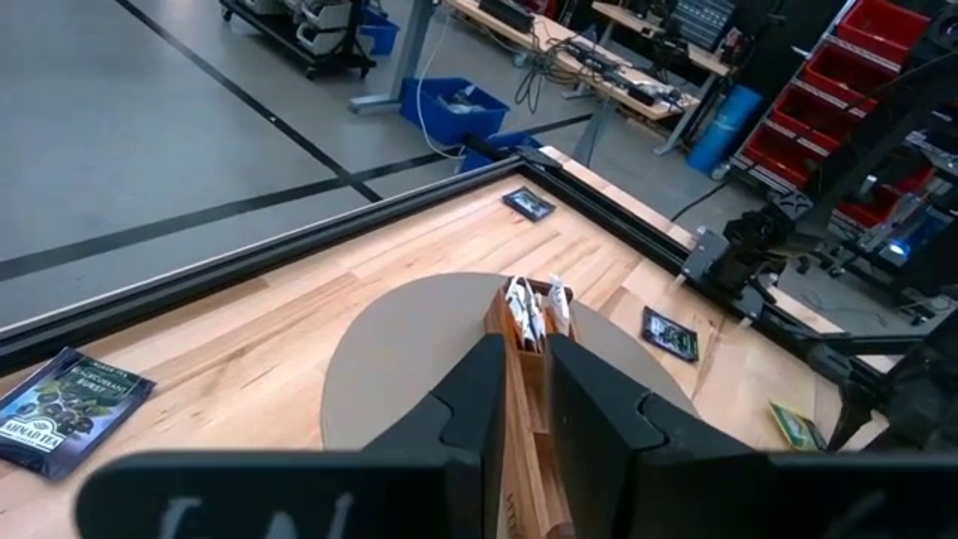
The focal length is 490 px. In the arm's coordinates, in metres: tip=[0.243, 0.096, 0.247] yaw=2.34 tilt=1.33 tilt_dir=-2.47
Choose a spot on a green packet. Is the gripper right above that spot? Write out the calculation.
Green packet: at (71, 403)
Spot straight below the gripper: below the picture
Error right in the picture ≈ -0.196 m
Error up in the picture ≈ 0.124 m
Picture right, in the arm's axes = (cos(yaw), sin(yaw)) = (cos(2.34), sin(2.34)) = (-0.696, 0.718)
Picture up, in the arm's axes = (-sin(yaw), cos(yaw)) = (-0.718, -0.696)
Move = error right × picture right + error up × picture up = -0.196 × (-0.696, 0.718) + 0.124 × (-0.718, -0.696) = (0.047, -0.227) m
Goal = tip + move = (0.243, 0.096) + (0.047, -0.227) = (0.290, -0.131) m
Length of the move = √(0.047² + (-0.227)²) = 0.232 m
Lined up (within 0.02 m)? 0.232 ≥ 0.02, so no
